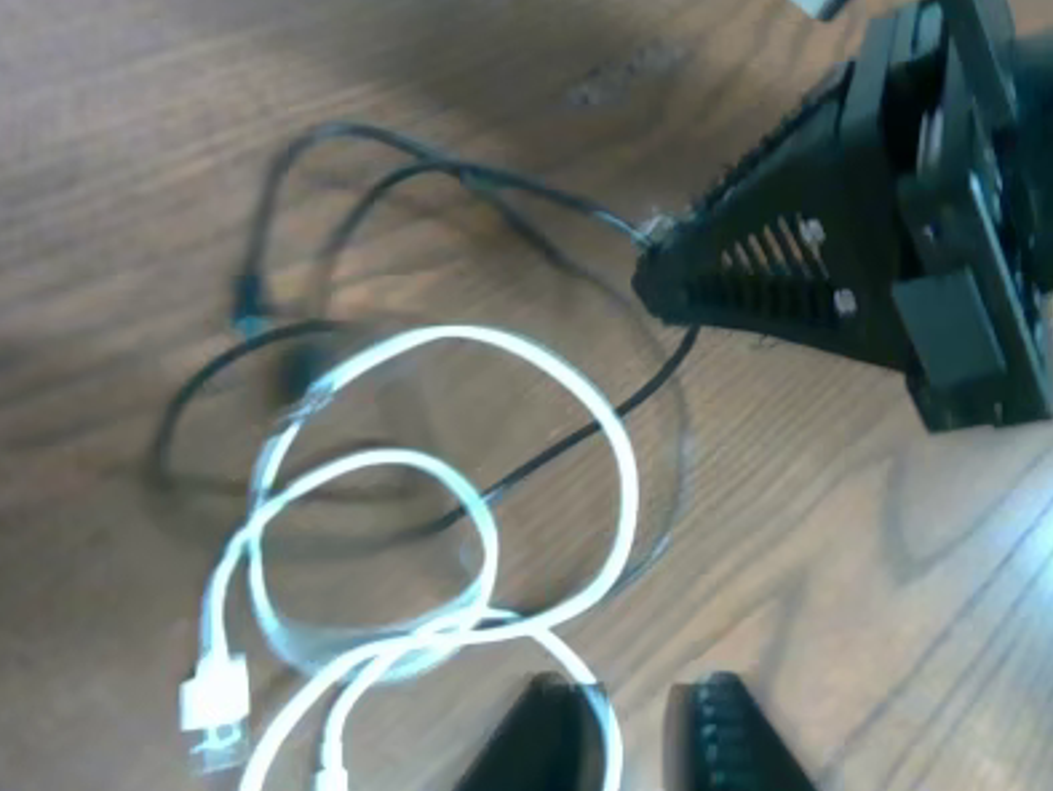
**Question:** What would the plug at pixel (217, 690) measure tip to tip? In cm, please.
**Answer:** 3.2 centimetres

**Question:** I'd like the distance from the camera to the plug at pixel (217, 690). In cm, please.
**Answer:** 25.0 centimetres

